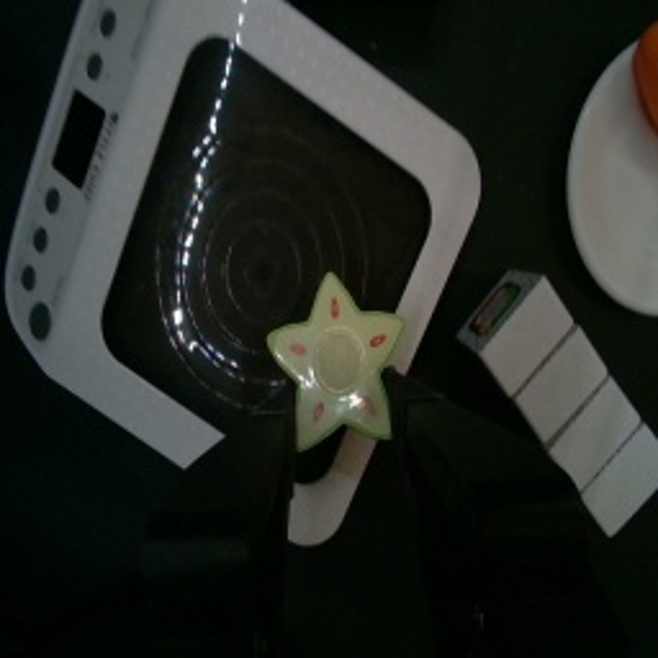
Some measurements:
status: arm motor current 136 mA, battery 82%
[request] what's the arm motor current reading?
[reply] the arm motor current is 136 mA.
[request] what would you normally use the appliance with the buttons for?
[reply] cooking or heating food
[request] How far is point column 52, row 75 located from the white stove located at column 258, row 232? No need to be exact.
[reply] Estimated: 118 millimetres.
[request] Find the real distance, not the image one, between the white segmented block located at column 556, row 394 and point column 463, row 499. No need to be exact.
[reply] Best guess: 122 millimetres.
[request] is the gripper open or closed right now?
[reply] it's closed around something it's holding.
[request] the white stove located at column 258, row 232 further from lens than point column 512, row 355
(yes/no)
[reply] yes
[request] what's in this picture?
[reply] a gripper is holding a pale green star-shaped piece over a white cooktop with a black surface, with a white segmented block and part of a white plate off to the right.
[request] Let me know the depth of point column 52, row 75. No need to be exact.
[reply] About 198 millimetres.
